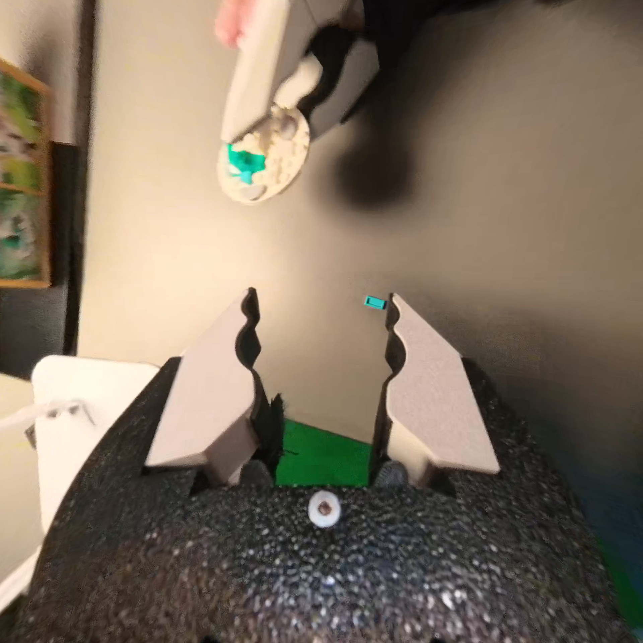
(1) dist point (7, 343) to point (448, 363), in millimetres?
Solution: 443
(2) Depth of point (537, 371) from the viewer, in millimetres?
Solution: 217
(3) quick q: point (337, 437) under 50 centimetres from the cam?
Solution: yes
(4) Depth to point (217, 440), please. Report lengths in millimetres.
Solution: 65
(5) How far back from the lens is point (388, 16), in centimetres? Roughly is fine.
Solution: 15
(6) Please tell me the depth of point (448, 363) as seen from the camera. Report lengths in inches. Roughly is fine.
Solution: 3
